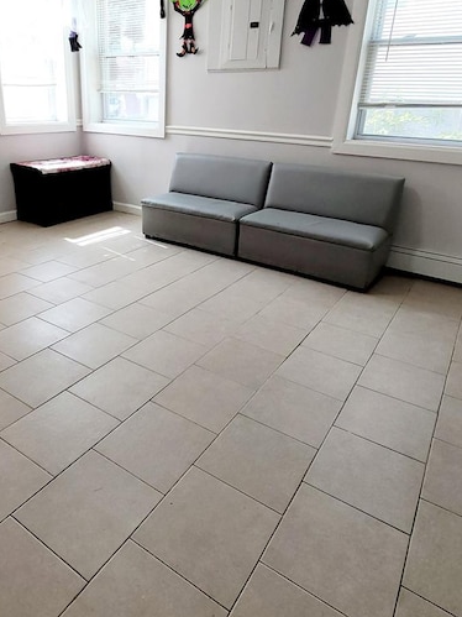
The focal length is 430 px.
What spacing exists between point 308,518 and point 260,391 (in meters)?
0.64

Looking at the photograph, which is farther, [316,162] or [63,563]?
[316,162]

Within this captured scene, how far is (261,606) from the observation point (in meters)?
1.24

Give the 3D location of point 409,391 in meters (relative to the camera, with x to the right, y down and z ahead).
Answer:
(0.81, 0.37, 2.18)

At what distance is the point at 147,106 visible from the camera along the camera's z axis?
428 cm

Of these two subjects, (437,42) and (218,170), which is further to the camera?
(218,170)

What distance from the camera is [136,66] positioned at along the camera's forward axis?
413 centimetres

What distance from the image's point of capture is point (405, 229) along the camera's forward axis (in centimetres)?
339

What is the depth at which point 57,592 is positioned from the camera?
3.87 ft

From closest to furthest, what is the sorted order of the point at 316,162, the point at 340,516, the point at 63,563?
the point at 63,563, the point at 340,516, the point at 316,162

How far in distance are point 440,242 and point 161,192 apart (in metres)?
2.55

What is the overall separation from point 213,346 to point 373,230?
1524mm

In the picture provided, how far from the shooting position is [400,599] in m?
1.31

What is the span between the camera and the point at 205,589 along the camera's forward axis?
4.11ft

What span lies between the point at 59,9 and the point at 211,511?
4.81 m

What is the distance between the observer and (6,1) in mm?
3592

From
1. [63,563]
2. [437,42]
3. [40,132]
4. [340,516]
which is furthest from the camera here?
[40,132]

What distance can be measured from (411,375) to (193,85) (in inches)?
121

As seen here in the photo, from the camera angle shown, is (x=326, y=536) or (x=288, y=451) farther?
(x=288, y=451)

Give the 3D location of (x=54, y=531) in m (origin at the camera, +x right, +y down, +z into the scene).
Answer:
(-0.55, 0.68, 1.33)

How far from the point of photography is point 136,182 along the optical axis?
4.48m

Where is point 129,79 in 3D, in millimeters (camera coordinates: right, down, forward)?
(-1070, -2402, 4233)

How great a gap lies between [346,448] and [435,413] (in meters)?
0.51
